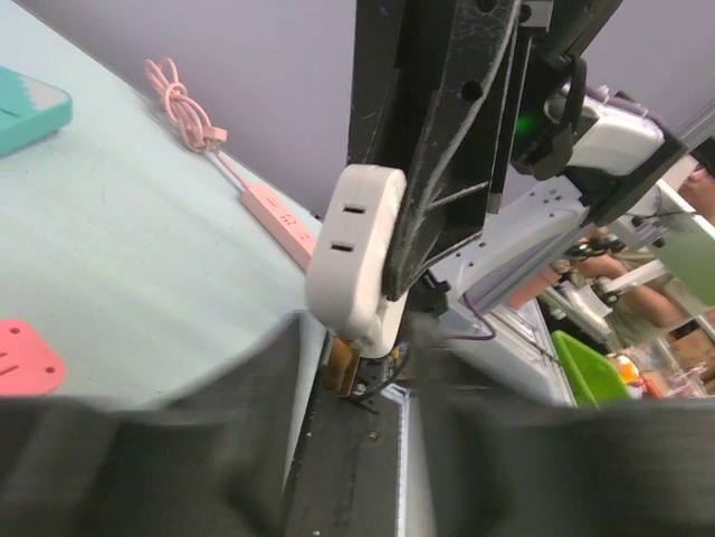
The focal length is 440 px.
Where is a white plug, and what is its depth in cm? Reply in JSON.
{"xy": [343, 279], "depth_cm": 12.6}
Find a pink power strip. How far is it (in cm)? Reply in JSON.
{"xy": [264, 204], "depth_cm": 63.0}
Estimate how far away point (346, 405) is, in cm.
49.7
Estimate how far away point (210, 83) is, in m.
0.702
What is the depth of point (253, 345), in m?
0.472
